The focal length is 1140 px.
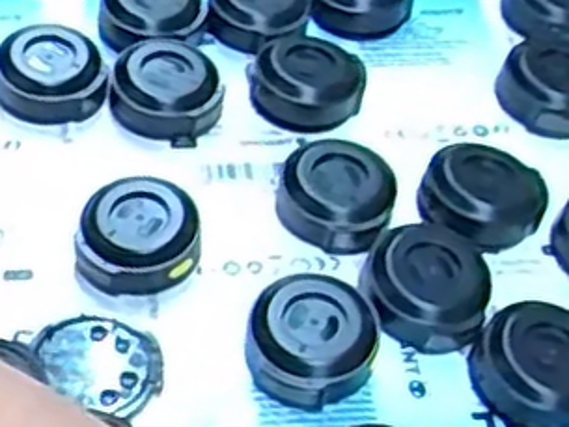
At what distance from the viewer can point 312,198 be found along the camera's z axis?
0.940ft

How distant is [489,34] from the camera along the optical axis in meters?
0.364

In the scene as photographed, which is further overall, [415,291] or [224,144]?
[224,144]

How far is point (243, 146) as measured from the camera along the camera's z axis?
31.3 centimetres

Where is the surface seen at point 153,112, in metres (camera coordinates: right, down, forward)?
(-0.035, -0.027, 0.308)

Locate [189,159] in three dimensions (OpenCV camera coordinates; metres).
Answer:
(-0.026, -0.015, 0.310)

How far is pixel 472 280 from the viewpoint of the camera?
274mm

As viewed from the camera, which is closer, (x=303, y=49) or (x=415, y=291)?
(x=415, y=291)

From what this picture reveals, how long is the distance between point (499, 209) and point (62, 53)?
12.4cm

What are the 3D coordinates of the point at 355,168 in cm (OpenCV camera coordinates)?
(1.8, -1.2, 29.6)

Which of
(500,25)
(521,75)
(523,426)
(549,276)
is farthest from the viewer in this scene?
(500,25)

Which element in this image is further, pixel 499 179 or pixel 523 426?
pixel 499 179

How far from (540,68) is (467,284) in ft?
0.290

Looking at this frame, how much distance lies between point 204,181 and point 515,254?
0.273ft

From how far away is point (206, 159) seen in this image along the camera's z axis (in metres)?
0.309

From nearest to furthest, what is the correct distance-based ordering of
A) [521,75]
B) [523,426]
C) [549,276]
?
[523,426], [549,276], [521,75]

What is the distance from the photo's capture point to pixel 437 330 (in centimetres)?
27.2

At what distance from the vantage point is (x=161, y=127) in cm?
30.9

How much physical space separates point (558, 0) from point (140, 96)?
5.27 inches

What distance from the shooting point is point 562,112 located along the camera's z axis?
13.09 inches

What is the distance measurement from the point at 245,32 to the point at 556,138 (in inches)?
3.70

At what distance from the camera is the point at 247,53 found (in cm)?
33.7

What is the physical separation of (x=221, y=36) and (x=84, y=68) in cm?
4.6
